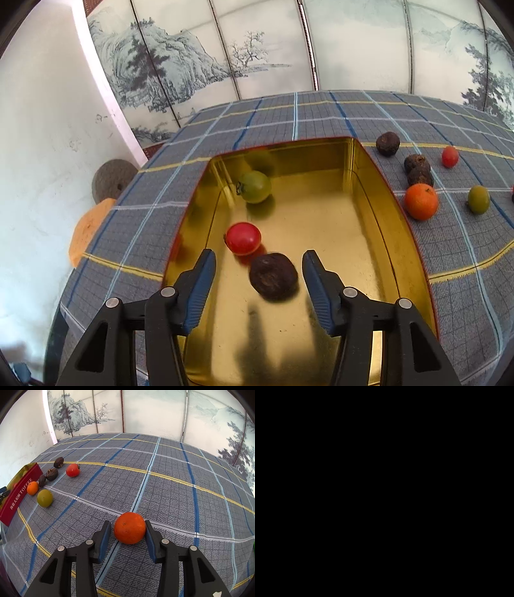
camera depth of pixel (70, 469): 18.7cm
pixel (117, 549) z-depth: 10.9cm
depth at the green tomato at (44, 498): 13.5cm
